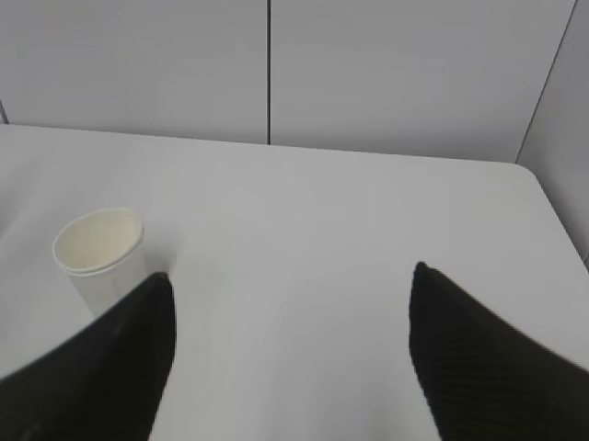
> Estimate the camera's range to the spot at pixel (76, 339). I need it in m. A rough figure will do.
0.08 metres
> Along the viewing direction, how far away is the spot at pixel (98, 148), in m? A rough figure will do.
0.66 metres
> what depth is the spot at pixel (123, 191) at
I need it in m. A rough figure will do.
0.58 metres
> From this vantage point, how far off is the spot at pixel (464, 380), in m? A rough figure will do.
0.09 metres
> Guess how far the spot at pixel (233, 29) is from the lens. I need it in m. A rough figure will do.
0.59 metres
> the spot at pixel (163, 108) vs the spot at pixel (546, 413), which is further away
The spot at pixel (163, 108)
